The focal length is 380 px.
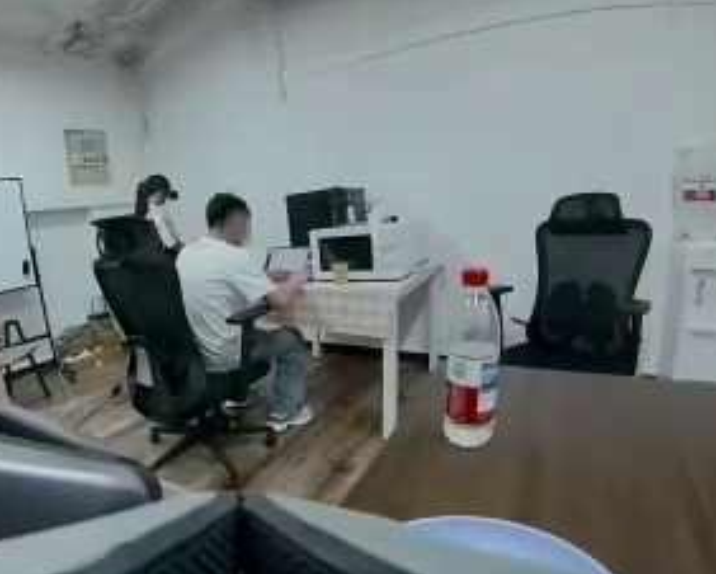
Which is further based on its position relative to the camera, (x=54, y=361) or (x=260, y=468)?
(x=54, y=361)

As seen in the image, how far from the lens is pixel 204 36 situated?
3.189 m

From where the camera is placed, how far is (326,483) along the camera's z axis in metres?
1.603

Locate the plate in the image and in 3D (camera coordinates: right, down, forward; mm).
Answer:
[531, 544], at (164, 216, 302)

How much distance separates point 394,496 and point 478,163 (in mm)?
2518

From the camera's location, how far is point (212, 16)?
10.233 ft

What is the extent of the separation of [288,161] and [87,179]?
2.034 meters

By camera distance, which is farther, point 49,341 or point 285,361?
point 49,341

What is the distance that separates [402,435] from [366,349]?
105.16 inches

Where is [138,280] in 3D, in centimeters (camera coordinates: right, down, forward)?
(-79.4, -3.0, 124.6)

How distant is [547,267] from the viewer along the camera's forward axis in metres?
1.930

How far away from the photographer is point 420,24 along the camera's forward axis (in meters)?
2.532

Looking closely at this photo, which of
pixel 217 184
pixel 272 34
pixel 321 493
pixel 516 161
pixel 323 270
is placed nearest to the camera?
pixel 321 493

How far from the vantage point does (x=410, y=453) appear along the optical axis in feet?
1.618

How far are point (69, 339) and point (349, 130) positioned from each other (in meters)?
2.985

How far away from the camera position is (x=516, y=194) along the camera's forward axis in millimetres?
2520

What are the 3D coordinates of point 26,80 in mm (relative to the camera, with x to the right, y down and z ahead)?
(-2847, -2007, 2394)

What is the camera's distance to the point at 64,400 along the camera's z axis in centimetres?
211.7
